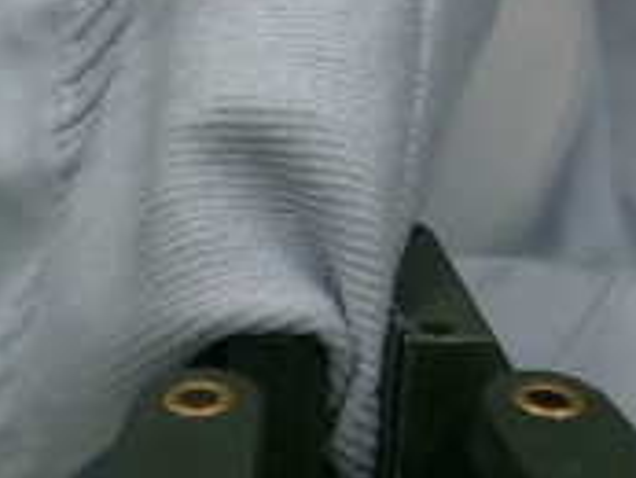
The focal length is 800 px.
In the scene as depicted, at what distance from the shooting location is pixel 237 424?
72 mm

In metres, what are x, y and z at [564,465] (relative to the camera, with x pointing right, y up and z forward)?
(0.021, -0.019, 0.067)

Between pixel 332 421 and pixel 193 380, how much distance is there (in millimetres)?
22

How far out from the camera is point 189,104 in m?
0.095

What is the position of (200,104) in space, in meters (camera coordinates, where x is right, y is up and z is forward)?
(-0.014, 0.016, 0.094)

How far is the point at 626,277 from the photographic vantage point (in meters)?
0.225

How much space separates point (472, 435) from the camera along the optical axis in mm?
79

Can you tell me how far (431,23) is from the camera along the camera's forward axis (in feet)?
0.330

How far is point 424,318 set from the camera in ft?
0.292

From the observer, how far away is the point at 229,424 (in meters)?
0.072

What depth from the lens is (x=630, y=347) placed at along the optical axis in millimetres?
215

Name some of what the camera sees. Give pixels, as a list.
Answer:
- ribbed blue cloth (137, 141)

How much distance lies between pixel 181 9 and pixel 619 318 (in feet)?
0.529

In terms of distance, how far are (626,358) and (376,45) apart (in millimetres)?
148

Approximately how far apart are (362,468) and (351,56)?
4.9cm
